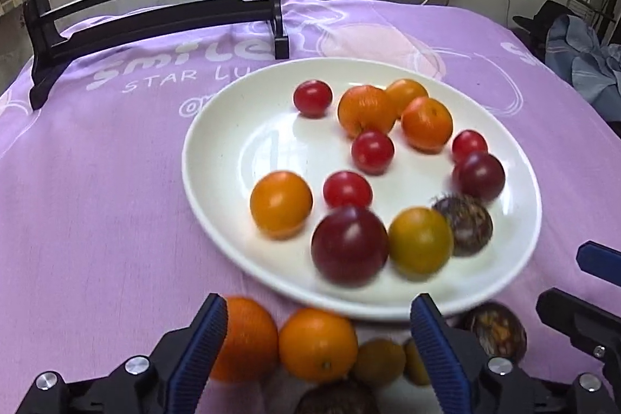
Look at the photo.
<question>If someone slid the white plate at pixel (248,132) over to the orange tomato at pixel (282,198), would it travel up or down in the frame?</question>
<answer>down</answer>
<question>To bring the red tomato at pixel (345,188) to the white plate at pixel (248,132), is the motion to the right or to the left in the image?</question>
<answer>left</answer>
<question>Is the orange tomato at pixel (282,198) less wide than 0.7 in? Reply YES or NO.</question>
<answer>NO</answer>
